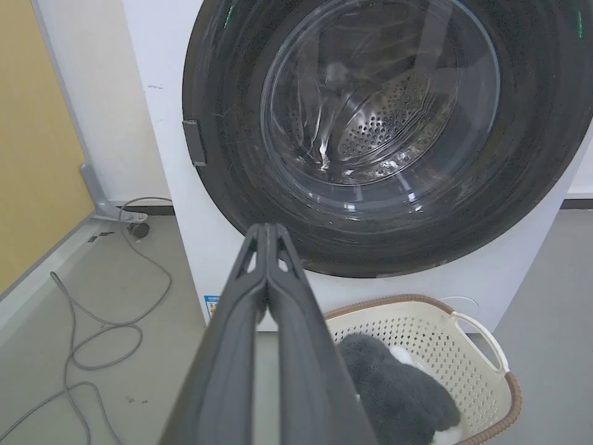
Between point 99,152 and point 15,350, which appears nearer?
point 15,350

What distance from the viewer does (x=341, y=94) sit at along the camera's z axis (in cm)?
43.1

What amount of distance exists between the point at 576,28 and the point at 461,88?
12.4 cm

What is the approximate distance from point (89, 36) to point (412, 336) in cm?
114.4

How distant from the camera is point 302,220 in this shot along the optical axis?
18.58 inches

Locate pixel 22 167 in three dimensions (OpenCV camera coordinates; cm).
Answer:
(-74.8, -14.9, 75.1)

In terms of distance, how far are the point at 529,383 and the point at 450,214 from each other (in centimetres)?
41.5

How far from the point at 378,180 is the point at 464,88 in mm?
170

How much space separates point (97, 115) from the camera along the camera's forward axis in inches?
36.69

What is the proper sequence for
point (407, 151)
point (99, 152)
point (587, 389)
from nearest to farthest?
point (407, 151)
point (587, 389)
point (99, 152)

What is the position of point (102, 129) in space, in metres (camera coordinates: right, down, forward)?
(-0.656, -0.314, 0.959)

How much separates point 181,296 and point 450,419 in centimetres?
65.0

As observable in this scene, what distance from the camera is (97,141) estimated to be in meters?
0.982

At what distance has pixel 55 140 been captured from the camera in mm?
855

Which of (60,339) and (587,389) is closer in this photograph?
(587,389)

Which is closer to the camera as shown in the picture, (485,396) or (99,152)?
(485,396)

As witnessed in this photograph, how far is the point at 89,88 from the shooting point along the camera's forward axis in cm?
88.3

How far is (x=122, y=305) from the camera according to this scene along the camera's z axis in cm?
78.9

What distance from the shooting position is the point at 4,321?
0.731 m

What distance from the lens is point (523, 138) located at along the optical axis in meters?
0.389

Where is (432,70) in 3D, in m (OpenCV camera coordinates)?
(0.179, -0.202, 0.402)

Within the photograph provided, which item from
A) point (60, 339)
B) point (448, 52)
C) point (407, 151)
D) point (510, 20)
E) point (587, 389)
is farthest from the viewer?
point (60, 339)

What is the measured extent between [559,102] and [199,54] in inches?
16.68
